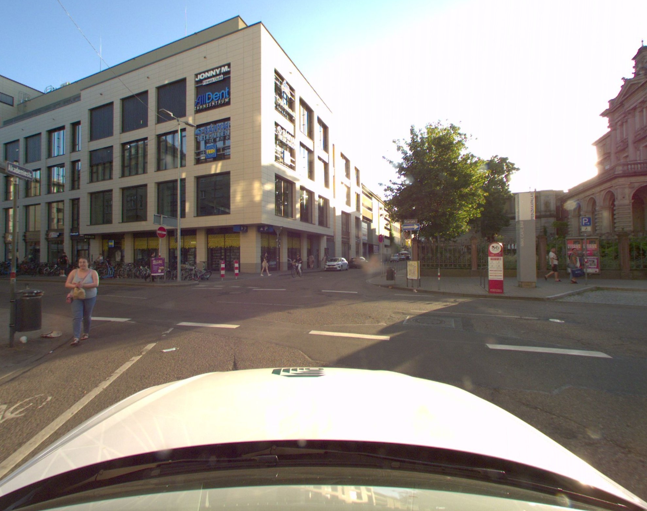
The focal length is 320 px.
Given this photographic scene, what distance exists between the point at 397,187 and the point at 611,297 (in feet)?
43.2

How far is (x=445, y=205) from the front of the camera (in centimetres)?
2066

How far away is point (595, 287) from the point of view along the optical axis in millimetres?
15751

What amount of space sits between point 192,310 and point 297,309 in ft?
10.1

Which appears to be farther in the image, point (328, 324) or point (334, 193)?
point (334, 193)

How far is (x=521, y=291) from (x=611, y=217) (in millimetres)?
25939

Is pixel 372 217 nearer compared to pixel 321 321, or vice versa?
pixel 321 321

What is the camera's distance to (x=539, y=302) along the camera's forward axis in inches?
495

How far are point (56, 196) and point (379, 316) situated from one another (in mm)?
42738

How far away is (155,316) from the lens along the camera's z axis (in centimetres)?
801

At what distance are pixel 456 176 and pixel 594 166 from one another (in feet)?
124

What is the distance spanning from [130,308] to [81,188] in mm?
30087

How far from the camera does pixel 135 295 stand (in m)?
12.5

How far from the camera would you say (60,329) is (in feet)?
22.1

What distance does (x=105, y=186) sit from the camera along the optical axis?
2950cm

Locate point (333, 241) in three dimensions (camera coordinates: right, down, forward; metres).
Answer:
(1.07, -2.00, 44.46)

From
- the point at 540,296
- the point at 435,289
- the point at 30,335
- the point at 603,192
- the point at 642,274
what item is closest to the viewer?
the point at 30,335

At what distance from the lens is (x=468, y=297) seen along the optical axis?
13.6 m

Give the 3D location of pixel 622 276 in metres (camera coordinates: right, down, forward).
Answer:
(15.31, 1.03, 18.09)

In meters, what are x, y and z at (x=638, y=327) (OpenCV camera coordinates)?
(6.63, 1.50, 7.49)

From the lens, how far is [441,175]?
21563 mm

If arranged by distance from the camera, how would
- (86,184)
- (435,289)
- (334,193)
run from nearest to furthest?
(435,289) < (86,184) < (334,193)
